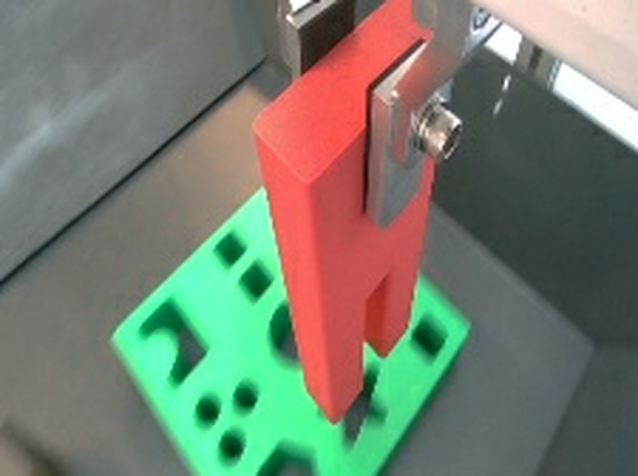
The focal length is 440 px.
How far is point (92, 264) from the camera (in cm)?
48.5
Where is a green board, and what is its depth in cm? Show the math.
Position in the image: (211, 352)
Edges: (144, 304), (385, 465)
Size in pixels = sqrt((385 - 144)**2 + (465 - 304)**2) = 290 px
Actual size ~ 24.0 cm
Depth = focal length * actual size / size in pixels = 440 * 24.0 / 290 = 36.4 cm
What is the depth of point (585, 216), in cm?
41.0
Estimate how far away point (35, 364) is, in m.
0.435
